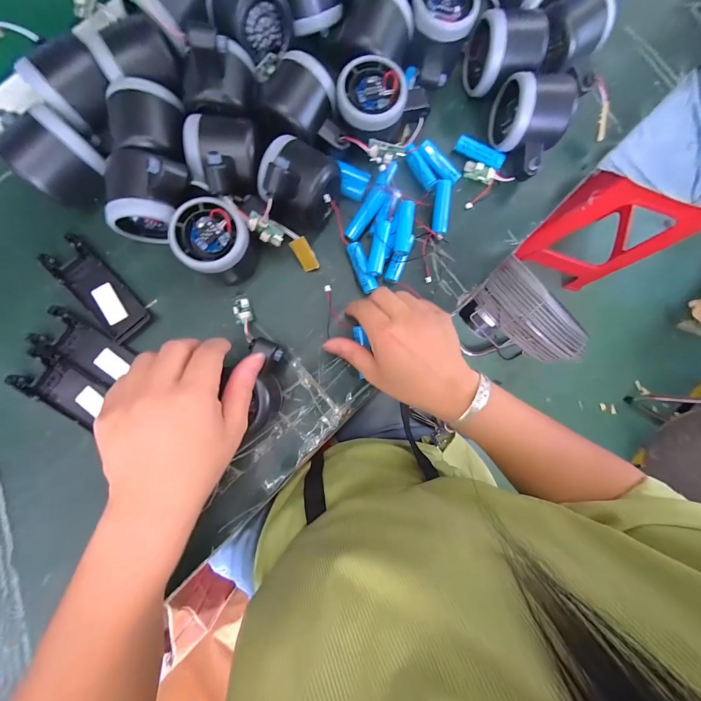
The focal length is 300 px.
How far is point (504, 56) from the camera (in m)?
0.26
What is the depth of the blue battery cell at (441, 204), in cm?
29.5
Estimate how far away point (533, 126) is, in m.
0.26
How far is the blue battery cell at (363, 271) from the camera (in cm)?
28.9
